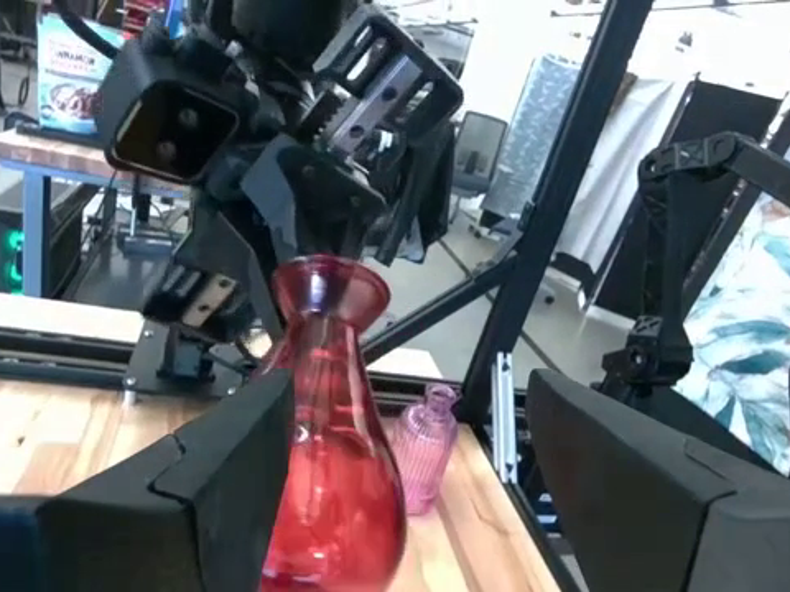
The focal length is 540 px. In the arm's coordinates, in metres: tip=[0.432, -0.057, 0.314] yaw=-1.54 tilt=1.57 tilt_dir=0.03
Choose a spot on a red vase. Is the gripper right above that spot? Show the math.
Red vase: at (339, 535)
Going straight down, the gripper lands at: (368, 560)
Error right in the picture ≈ -0.007 m
Error up in the picture ≈ 0.002 m
Picture right, in the arm's axes = (cos(yaw), sin(yaw)) = (cos(-1.54), sin(-1.54)) = (0.031, -1.000)
Picture up, in the arm's axes = (-sin(yaw), cos(yaw)) = (1.000, 0.031)
Move = error right × picture right + error up × picture up = -0.007 × (0.031, -1.000) + 0.002 × (1.000, 0.031) = (0.002, 0.007) m
Goal = tip + move = (0.432, -0.057) + (0.002, 0.007) = (0.434, -0.050) m
Distance to move = √(0.002² + 0.007²) = 0.007 m
Lined up (within 0.02 m)? 0.007 < 0.02, so yes
